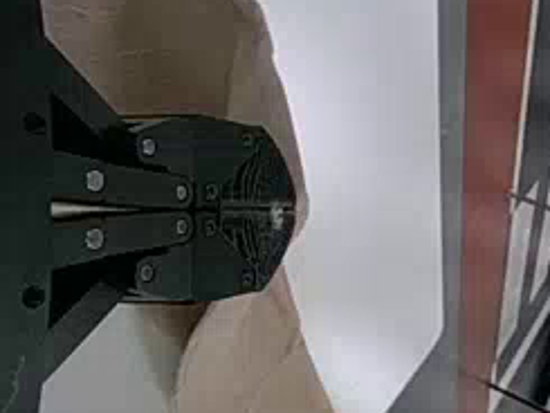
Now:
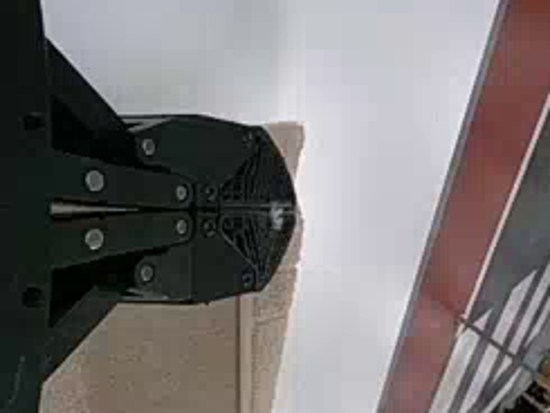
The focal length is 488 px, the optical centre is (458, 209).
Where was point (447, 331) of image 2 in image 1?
[500, 209]
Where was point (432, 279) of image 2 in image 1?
[471, 158]
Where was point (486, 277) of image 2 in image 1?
[524, 149]
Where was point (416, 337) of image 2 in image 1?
[472, 219]
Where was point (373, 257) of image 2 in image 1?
[390, 0]
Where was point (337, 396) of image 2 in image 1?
[399, 165]
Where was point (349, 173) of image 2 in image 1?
out of view
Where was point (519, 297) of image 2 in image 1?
out of view
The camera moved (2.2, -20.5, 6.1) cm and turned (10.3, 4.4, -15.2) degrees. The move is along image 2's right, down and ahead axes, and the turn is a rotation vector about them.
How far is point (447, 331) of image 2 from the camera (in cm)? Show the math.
Match in image 1: (500, 209)
Lens distortion: small
With the camera's turn undone = (500, 209) rotated by (-10.3, -4.4, 15.2) degrees = (450, 303)
Parallax in y = 303 - 331 = -28 px
Pixels from centre = 303 - 209 = 94 px
Depth = (focal length * move down - pixels from centre * move ahead) / parallax = (488 * (-20.5) - 94 * 6.1) / (-28) = (-10004 - 573.4) / (-28) = -10577.4 / (-28) = 377.8 cm
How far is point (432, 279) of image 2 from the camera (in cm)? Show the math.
Match in image 1: (471, 158)
Lens distortion: small
With the camera's turn undone = (471, 158) rotated by (-10.3, -4.4, 15.2) degrees = (435, 245)
Parallax in y = 245 - 279 = -34 px
Pixels from centre = 245 - 209 = 36 px
Depth = (focal length * move down - pixels from centre * move ahead) / parallax = (488 * (-20.5) - 36 * 6.1) / (-34) = (-10004 - 219.6) / (-34) = -10223.6 / (-34) = 300.7 cm
